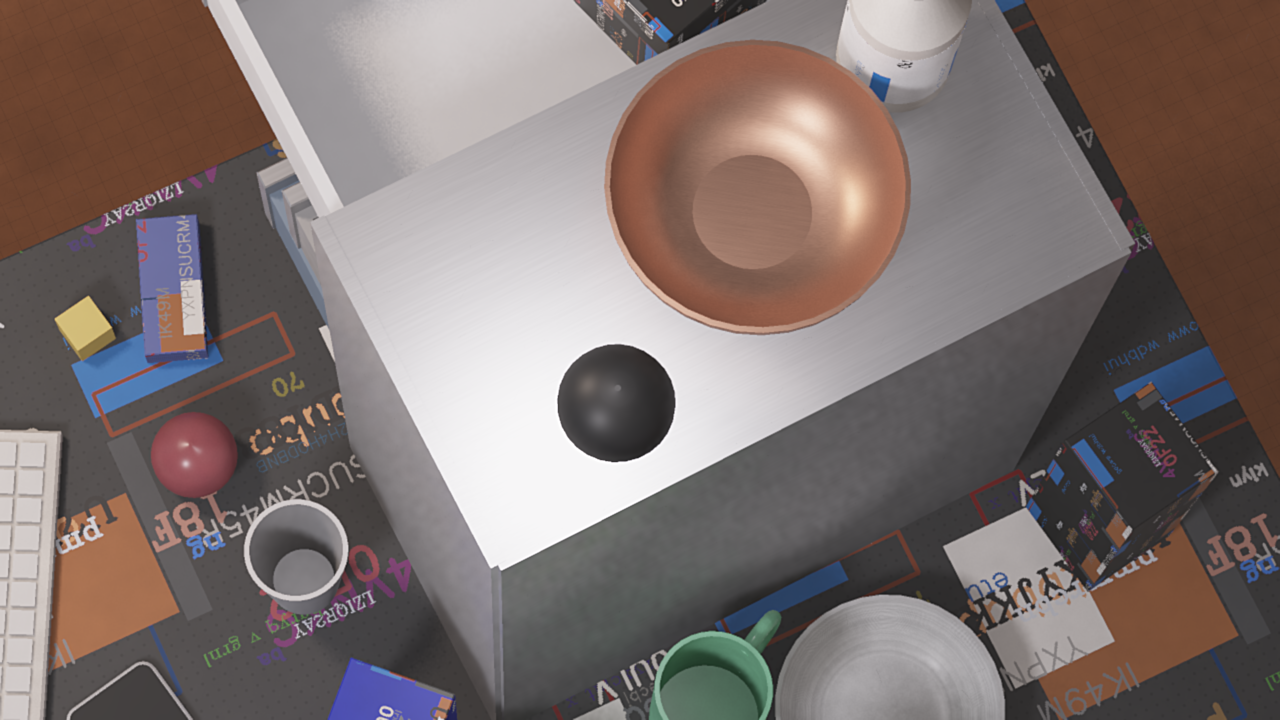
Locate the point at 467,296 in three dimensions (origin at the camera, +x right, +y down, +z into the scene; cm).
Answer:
(-9.4, -3.4, 204.1)

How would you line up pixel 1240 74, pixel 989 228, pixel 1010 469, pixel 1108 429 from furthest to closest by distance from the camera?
pixel 1240 74 → pixel 1010 469 → pixel 1108 429 → pixel 989 228

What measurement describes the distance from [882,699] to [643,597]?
27.6 centimetres

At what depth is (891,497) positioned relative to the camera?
2406 mm

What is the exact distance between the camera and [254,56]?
2.101 meters

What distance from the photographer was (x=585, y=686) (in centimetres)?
249.1

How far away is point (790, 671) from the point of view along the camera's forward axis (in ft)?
8.136

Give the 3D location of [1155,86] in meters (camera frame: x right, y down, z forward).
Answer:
(0.462, -0.245, 3.374)

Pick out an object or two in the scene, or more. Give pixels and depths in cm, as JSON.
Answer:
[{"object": "ball", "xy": [616, 403], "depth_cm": 196.3}, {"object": "bowl", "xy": [757, 187], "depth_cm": 205.8}]

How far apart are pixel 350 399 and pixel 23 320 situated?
318mm

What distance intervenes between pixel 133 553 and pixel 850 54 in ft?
2.375

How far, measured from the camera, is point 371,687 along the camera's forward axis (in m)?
2.331

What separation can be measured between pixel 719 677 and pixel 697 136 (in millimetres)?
555

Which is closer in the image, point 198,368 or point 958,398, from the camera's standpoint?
point 958,398

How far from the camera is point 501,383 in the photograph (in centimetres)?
202.8

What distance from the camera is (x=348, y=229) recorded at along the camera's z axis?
204.9cm

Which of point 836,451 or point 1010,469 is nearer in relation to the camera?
point 836,451

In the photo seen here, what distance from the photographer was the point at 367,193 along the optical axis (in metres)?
2.156
